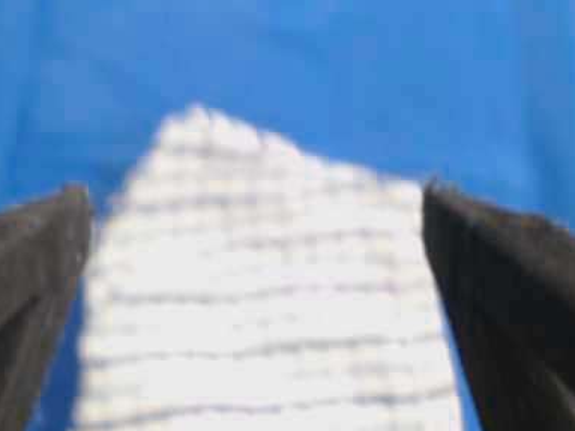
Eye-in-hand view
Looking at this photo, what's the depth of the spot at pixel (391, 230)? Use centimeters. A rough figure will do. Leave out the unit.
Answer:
46
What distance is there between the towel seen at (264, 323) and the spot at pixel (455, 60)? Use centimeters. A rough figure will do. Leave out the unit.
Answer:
18
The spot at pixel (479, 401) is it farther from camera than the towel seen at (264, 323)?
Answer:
no
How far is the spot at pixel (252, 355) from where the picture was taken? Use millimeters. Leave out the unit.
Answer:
440
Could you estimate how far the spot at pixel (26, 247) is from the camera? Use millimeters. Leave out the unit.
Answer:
132
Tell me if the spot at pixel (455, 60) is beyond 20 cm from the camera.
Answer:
yes
